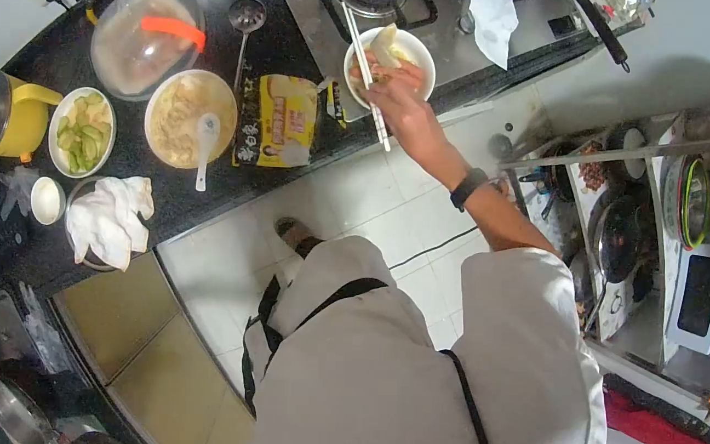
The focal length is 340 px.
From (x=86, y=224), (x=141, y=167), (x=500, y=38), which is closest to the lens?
(x=86, y=224)

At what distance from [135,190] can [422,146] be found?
1.607ft

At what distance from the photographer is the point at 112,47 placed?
0.417 metres

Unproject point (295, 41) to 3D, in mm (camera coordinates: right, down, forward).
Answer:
(-102, -318, 527)

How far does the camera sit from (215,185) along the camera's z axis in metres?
0.536

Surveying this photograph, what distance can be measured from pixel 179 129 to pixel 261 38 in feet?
0.719

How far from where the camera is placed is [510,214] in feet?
1.340

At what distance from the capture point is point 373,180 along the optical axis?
1373mm

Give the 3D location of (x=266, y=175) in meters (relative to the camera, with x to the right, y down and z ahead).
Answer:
(-0.148, -0.077, 0.545)

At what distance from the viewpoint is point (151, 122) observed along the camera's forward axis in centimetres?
48.2

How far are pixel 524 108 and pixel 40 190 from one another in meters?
1.803

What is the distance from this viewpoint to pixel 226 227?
1.194 metres

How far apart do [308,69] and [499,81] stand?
40.1 centimetres

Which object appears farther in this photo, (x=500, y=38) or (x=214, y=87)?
(x=500, y=38)

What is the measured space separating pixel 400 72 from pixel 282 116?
0.210m

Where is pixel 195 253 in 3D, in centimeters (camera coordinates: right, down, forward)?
(-60.9, 13.6, 119.2)

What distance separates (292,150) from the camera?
528 millimetres

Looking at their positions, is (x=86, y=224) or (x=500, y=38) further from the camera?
(x=500, y=38)

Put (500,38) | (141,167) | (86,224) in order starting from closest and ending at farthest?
(86,224), (141,167), (500,38)

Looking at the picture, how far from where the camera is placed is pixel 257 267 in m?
1.264

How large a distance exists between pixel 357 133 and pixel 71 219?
534 mm

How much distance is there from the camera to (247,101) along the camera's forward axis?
0.511 m
